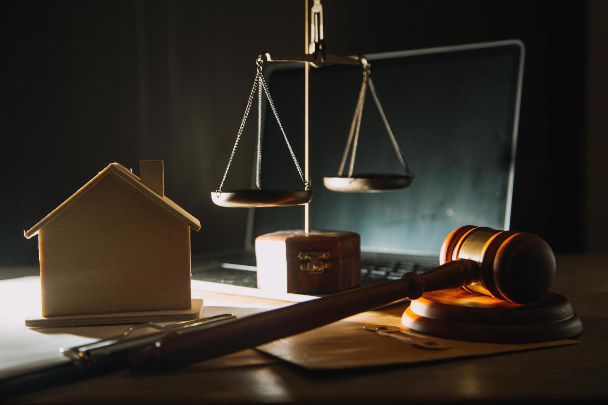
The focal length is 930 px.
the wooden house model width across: 10.0 cm
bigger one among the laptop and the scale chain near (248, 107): the laptop
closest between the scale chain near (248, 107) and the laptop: the scale chain
